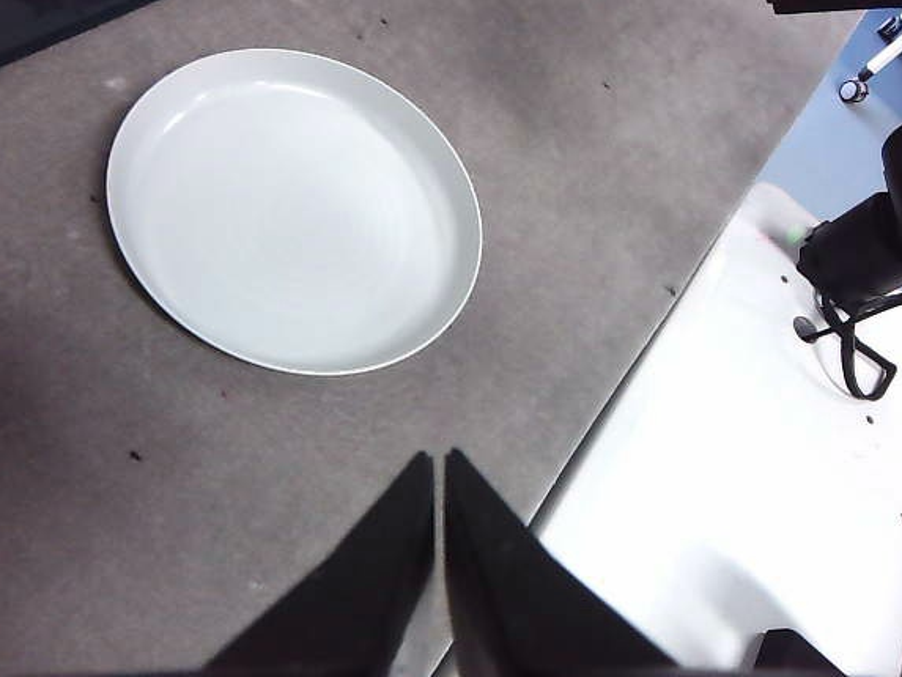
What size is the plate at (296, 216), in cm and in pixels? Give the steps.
Physical span ≈ 18.7 cm
Edge pixels: (121, 125), (468, 299)
Span in the image = √((468 - 121)² + (299 - 125)²) = 388 px
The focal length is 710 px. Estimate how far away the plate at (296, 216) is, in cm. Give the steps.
Depth = focal length × physical span / span in the image = 710 × 18.7 / 388 = 34.2 cm
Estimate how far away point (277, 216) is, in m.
0.364
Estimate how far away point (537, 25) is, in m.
0.516
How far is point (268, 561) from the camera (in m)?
0.299
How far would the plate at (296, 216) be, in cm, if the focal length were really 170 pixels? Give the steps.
Depth = focal length × physical span / span in the image = 170 × 18.7 / 388 = 8.2 cm
